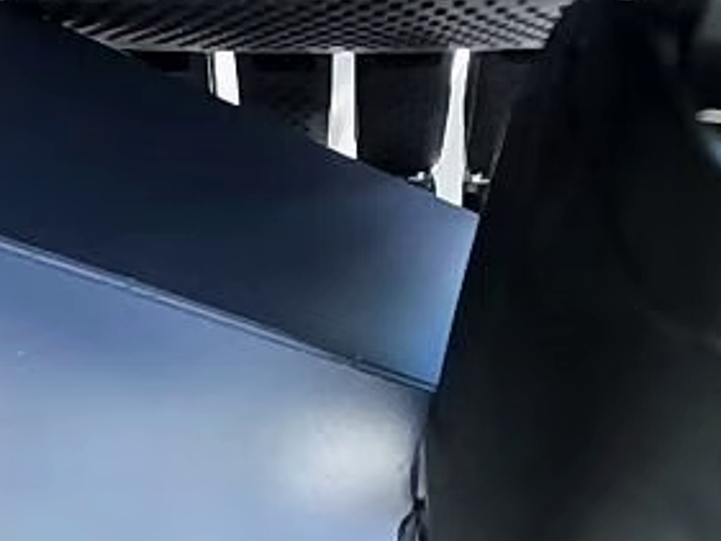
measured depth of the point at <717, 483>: 56 millimeters
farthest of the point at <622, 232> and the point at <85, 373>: the point at <85, 373>
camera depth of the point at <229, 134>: 94 millimeters
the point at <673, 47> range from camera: 52 millimeters
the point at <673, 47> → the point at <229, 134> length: 56 millimeters
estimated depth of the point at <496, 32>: 79 millimeters
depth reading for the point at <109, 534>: 127 millimeters
